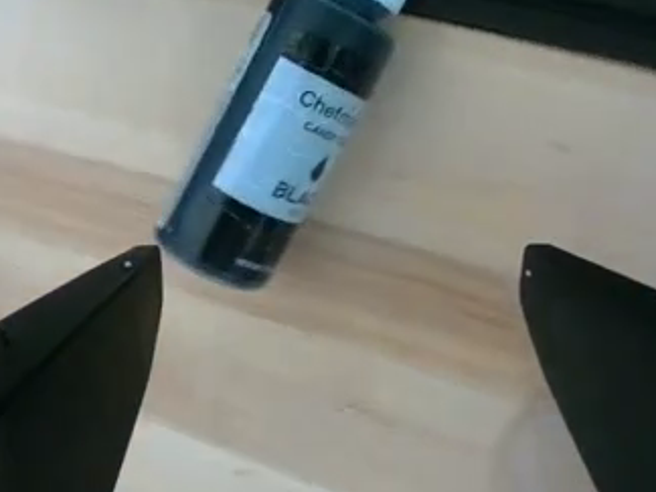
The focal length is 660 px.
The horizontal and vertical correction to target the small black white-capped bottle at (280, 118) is 1.1 cm to the left and 1.0 cm up.
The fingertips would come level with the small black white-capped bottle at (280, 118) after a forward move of 5.2 cm.
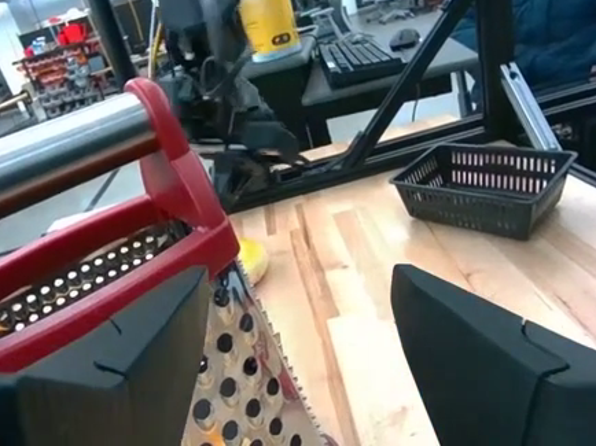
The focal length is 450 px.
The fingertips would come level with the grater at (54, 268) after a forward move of 8.4 cm.
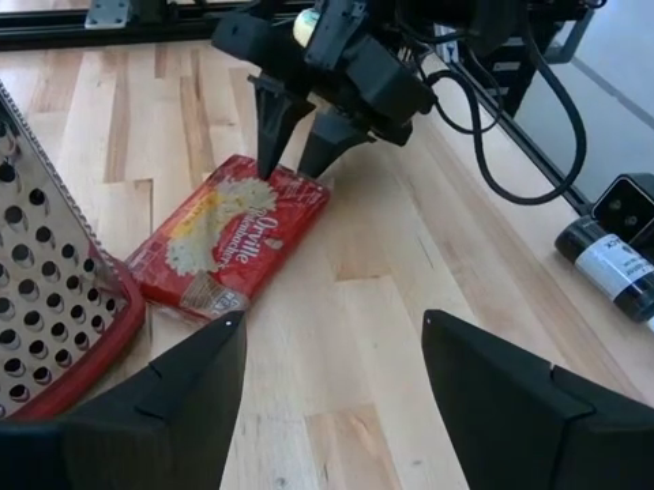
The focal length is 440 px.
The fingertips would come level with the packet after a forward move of 21.0 cm.
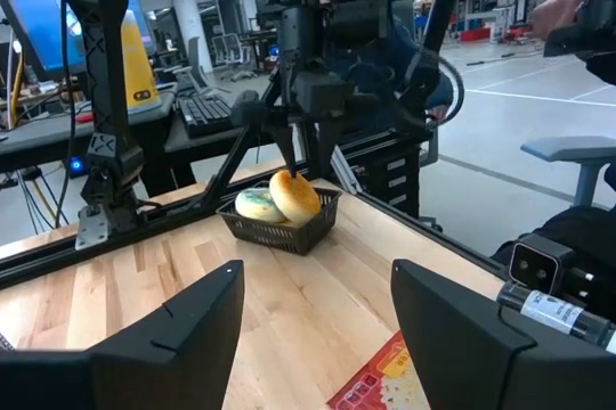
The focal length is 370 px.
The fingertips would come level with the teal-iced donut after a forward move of 37.3 cm.
